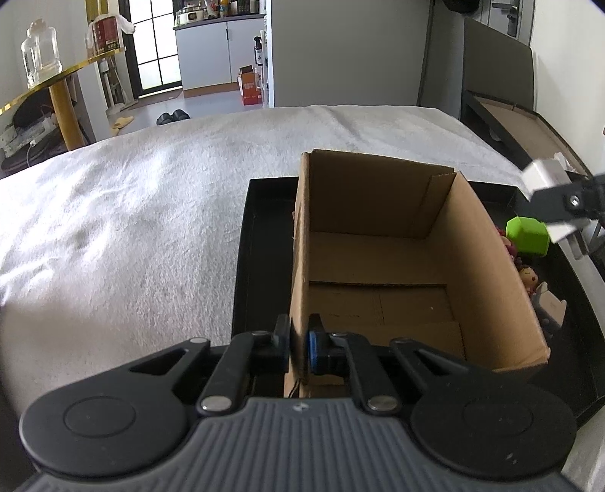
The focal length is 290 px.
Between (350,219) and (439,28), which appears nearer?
(350,219)

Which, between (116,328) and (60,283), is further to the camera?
(60,283)

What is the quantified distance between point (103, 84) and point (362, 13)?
256.0cm

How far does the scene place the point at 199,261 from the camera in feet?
0.922

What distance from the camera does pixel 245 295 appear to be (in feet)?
0.788

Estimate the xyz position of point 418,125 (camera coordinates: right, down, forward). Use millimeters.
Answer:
(266, -278, 573)

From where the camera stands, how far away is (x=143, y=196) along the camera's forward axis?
38.6 centimetres

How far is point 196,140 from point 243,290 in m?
0.423

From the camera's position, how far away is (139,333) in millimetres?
219

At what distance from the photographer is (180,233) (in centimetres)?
31.5

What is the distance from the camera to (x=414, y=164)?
230 millimetres

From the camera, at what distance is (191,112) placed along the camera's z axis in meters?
1.984

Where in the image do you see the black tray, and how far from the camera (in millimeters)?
[261, 243], 292 millimeters

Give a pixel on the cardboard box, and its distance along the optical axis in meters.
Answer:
(489, 272), 0.184 meters

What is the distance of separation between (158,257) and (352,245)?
0.210 metres

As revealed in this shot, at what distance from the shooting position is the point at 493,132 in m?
0.599

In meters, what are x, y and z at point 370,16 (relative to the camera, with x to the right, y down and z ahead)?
(0.376, -1.251, 1.139)

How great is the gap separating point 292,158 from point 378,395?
0.445 m

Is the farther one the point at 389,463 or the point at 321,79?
the point at 321,79
